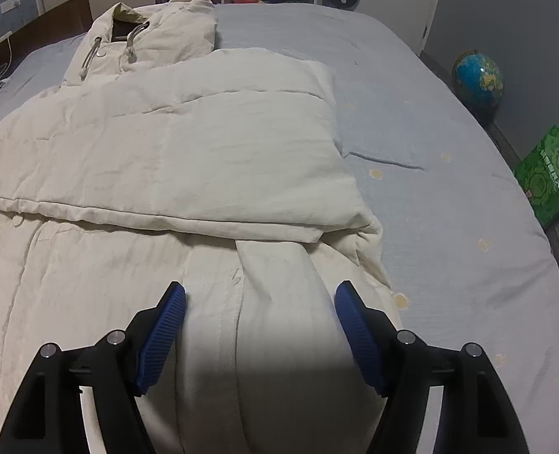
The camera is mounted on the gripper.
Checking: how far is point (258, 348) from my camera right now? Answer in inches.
About 3.7 inches from the camera.
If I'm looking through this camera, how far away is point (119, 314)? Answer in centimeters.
10.2 centimeters, roughly.
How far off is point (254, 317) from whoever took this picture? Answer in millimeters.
103 millimeters from the camera.
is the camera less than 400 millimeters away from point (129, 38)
Yes
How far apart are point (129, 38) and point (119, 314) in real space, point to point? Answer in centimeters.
That's roughly 34.4 centimeters.
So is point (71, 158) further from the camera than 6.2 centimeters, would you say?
Yes
